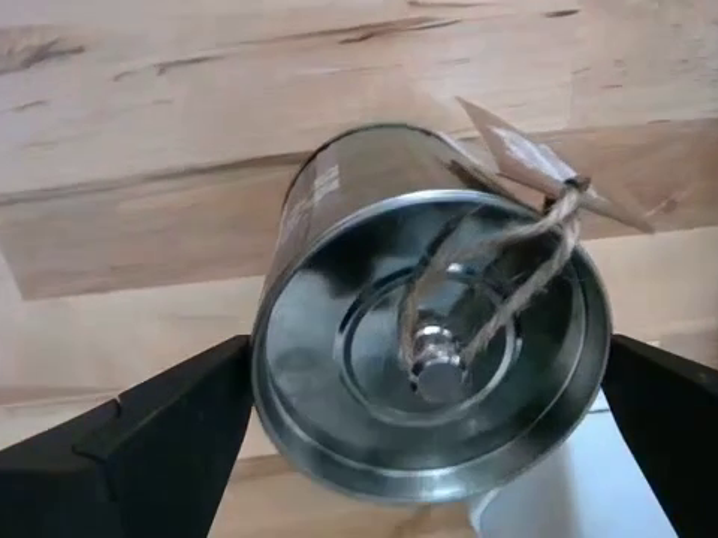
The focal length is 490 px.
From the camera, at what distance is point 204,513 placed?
8.4 cm

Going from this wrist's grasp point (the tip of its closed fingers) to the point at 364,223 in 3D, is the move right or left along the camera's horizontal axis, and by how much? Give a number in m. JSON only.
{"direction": "left", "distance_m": 0.017}

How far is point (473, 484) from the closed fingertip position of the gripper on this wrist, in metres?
0.032

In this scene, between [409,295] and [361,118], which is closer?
[409,295]

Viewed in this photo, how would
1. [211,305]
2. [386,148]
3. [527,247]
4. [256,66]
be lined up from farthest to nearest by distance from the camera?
1. [211,305]
2. [256,66]
3. [386,148]
4. [527,247]

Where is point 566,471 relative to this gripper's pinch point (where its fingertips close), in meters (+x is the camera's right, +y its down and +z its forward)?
(0.058, 0.055, 0.063)

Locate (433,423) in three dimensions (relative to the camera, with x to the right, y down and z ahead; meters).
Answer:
(0.016, 0.034, 0.104)

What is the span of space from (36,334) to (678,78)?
0.857 ft

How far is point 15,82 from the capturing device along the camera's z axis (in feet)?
0.521

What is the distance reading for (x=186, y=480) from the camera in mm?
78

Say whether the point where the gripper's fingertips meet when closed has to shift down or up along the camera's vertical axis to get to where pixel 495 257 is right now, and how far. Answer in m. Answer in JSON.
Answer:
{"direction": "up", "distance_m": 0.021}

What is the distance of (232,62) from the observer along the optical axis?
0.524 feet

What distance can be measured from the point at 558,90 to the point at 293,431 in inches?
5.76

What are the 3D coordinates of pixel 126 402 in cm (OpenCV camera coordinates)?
(-3.4, 2.0, 7.4)

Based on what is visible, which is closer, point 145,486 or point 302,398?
point 145,486

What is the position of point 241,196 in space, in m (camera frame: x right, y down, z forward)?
(-0.042, -0.026, 0.178)

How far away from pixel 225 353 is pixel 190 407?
0.017 meters

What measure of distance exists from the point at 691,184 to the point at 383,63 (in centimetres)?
13.3

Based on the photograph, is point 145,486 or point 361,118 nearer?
point 145,486

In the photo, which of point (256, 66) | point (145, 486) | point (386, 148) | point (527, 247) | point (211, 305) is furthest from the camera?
point (211, 305)

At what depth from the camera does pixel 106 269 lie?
18.6 centimetres

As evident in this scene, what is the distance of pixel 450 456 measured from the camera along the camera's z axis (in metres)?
0.109

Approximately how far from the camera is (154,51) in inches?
6.20

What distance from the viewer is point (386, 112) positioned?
16.9 cm

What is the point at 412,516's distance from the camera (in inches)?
9.88

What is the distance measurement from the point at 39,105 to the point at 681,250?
0.248 meters

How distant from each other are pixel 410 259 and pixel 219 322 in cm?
12.9
